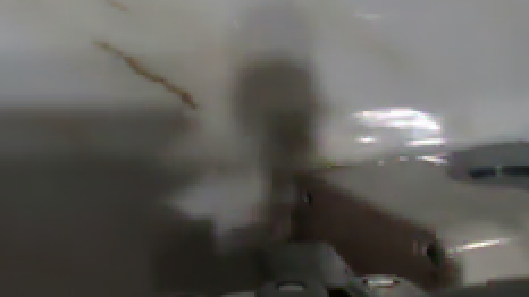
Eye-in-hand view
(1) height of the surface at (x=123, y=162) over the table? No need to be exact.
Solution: approx. 0 millimeters
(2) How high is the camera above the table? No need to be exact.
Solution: approx. 275 millimeters
